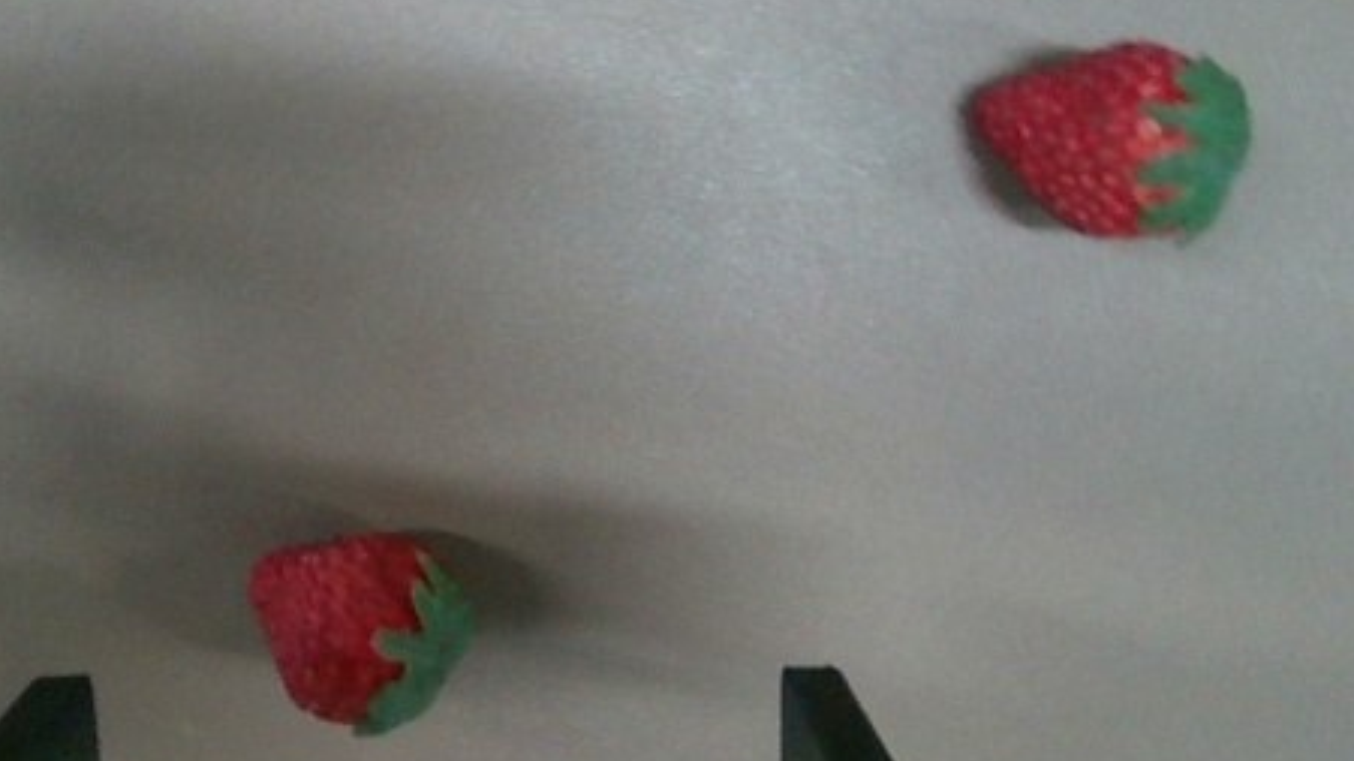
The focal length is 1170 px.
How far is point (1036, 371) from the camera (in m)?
0.204
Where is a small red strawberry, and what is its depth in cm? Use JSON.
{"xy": [1129, 133], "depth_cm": 17.2}
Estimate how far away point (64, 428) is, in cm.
19.6
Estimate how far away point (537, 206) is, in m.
0.195
